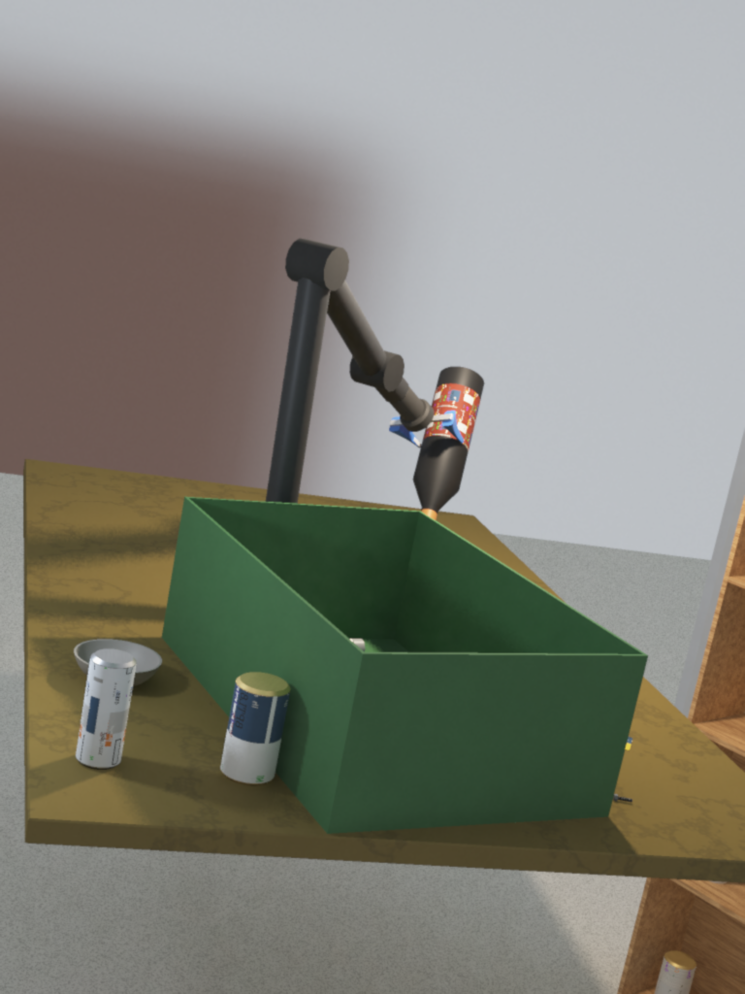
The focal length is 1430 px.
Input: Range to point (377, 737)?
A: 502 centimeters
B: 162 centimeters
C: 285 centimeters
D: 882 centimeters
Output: B
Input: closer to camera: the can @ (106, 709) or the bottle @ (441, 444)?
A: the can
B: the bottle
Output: A
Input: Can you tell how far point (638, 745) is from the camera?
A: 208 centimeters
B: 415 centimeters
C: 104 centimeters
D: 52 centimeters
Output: A
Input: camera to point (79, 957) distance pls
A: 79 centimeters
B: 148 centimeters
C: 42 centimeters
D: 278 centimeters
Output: D
